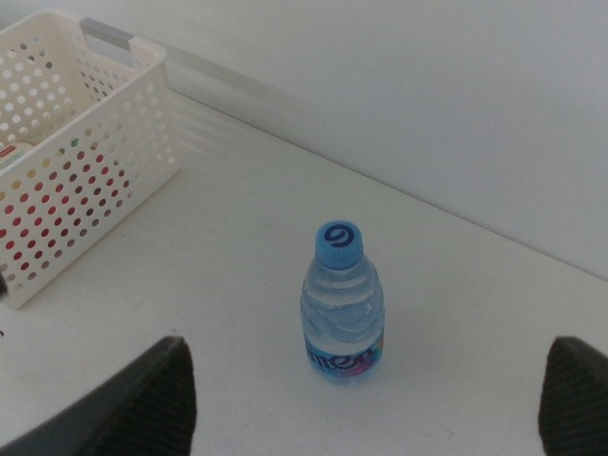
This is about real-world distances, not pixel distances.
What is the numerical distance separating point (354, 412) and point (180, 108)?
462 millimetres

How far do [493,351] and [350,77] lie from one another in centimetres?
29.3

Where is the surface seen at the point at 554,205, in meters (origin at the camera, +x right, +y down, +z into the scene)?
(0.231, -0.020, 0.521)

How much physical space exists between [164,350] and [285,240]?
483mm

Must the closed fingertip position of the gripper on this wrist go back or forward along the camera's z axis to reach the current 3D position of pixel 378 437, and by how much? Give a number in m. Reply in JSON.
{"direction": "forward", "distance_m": 0.333}

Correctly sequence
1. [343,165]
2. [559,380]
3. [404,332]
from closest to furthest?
1. [559,380]
2. [404,332]
3. [343,165]

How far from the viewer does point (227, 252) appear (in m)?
0.585

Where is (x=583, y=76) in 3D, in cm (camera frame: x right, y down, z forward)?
(21.0, -11.4, 42.4)

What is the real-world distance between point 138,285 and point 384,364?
247 mm

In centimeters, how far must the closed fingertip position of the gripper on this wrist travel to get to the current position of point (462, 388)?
39.0

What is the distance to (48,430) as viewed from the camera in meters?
0.082

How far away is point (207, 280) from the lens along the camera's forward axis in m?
0.562

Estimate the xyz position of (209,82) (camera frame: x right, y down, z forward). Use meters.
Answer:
(-0.116, -0.179, 0.714)

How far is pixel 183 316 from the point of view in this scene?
0.536 metres

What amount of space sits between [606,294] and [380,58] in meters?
0.306

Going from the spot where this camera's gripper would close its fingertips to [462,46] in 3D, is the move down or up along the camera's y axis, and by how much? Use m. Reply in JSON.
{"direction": "up", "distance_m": 0.182}

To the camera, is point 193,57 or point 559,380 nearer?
point 559,380

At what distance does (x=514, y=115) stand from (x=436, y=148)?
94 millimetres

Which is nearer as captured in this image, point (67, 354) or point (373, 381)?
point (373, 381)

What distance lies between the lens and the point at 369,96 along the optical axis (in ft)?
1.865

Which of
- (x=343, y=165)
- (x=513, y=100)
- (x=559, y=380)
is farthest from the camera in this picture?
(x=343, y=165)

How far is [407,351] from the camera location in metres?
0.501

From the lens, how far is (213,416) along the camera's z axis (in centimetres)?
46.9

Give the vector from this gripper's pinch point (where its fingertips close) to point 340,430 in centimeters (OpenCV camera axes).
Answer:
(1.7, 12.9, 33.9)

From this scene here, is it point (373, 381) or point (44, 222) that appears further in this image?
point (44, 222)

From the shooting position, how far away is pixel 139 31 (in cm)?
72.7

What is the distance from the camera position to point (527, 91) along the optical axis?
461 mm
